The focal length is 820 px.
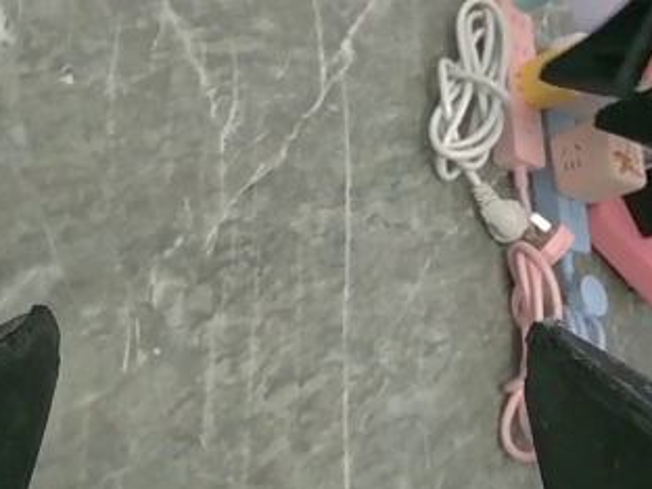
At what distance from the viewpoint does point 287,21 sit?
0.577m

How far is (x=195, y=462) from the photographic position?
449mm

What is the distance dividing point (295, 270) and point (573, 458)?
41.2 cm

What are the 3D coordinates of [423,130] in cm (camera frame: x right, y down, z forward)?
(7.7, -9.1, 65.2)

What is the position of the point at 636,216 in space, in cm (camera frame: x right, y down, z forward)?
(29.5, -2.7, 77.7)

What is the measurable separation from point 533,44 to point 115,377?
1.646 ft

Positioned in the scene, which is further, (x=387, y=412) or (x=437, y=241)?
(x=437, y=241)

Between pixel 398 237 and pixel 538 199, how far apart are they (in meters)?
0.179

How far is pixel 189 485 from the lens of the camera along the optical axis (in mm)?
443

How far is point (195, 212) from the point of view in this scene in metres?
0.487

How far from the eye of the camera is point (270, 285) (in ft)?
1.681

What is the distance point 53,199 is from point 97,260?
39mm

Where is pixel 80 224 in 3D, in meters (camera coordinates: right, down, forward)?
(-0.131, -0.011, 0.435)

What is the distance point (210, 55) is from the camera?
522 mm

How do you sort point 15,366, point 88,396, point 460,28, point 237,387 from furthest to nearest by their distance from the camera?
point 460,28 → point 237,387 → point 88,396 → point 15,366

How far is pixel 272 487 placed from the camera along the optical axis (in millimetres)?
479

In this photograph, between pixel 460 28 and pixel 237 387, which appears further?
pixel 460 28

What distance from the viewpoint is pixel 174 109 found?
19.42 inches

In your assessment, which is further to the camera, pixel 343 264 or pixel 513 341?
pixel 513 341

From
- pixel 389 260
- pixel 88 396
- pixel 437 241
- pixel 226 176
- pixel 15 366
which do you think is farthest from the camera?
pixel 437 241

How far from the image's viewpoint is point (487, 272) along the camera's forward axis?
664 millimetres

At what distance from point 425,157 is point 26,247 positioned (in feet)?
1.093

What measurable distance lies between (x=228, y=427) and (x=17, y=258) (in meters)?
0.151
